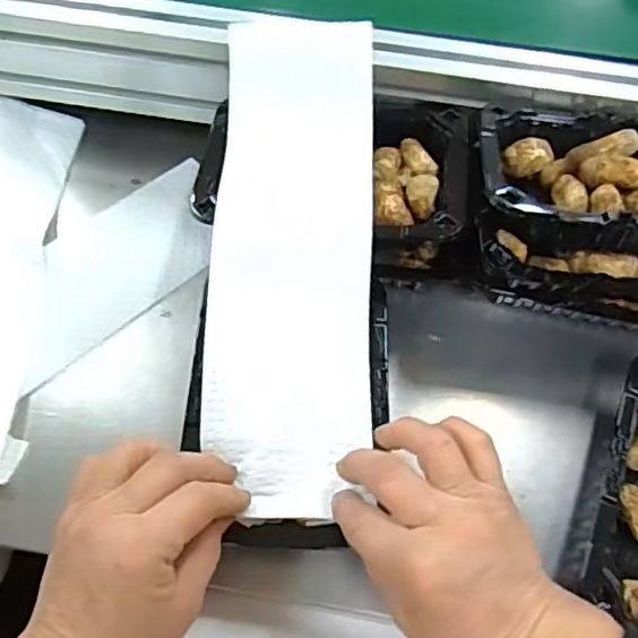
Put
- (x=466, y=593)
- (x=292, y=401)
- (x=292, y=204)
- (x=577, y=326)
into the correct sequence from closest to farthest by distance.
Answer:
1. (x=466, y=593)
2. (x=292, y=401)
3. (x=292, y=204)
4. (x=577, y=326)

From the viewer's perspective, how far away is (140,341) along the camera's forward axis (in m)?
0.47

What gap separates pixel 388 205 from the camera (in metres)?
0.45

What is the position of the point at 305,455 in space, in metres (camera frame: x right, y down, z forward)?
(-0.008, 0.081, 0.385)

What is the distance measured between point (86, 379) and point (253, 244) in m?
0.15

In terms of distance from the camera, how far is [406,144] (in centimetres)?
48.8

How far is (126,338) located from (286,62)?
234mm

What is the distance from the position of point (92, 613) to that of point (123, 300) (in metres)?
0.26

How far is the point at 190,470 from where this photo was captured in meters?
0.34

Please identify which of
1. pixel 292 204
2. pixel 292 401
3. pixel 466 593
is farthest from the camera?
pixel 292 204

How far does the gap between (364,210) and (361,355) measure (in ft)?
0.32

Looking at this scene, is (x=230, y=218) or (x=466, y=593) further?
(x=230, y=218)

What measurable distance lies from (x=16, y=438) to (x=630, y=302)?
0.44m

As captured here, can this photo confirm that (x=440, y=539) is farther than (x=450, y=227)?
No

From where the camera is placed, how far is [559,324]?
49.4 cm

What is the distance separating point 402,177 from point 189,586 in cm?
31.4

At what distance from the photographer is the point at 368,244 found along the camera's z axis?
0.42m

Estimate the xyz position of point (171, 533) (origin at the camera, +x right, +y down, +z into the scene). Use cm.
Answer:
(-6.9, 10.1, 30.5)

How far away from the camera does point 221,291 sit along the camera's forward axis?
41.6 centimetres

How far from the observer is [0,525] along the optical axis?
0.41m

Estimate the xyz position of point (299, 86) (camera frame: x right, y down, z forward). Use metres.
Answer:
(-0.014, -0.170, 0.474)

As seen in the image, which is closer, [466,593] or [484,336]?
[466,593]

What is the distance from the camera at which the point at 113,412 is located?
45.0cm
